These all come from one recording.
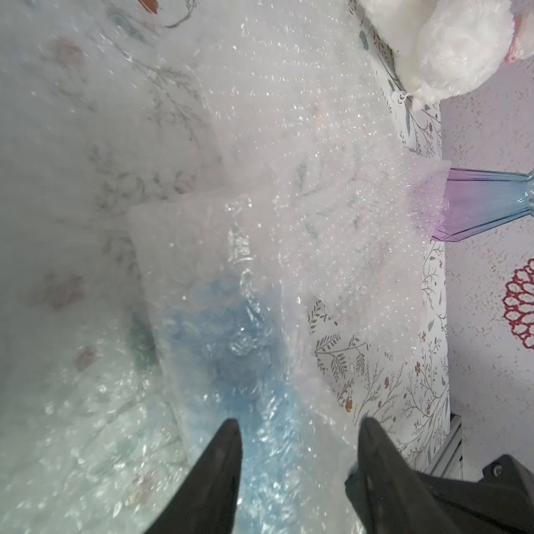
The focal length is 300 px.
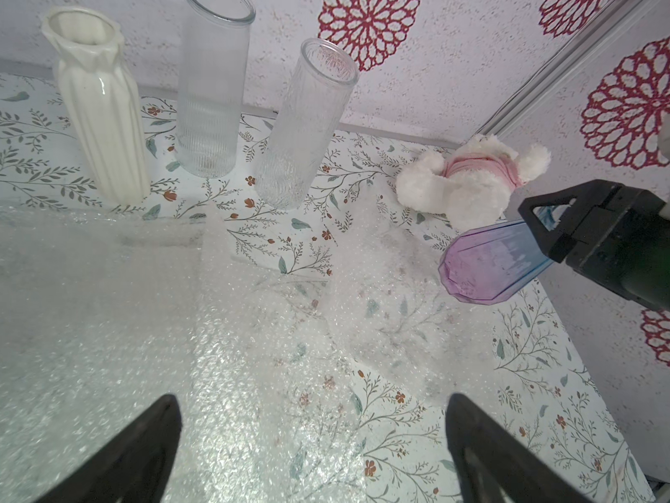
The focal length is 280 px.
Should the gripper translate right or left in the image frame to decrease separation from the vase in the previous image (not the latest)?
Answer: Right
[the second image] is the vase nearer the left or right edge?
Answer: Left
